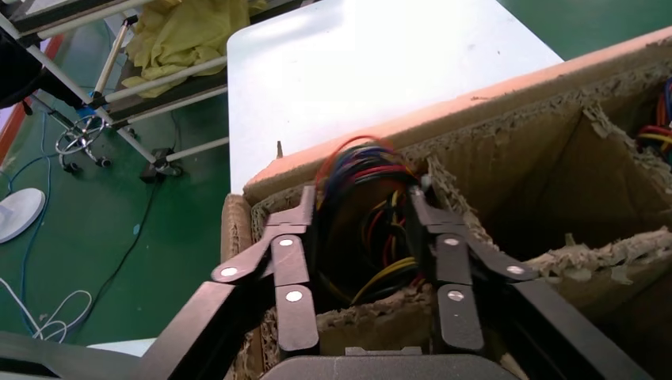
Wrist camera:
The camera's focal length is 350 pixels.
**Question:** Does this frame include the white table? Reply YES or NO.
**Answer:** YES

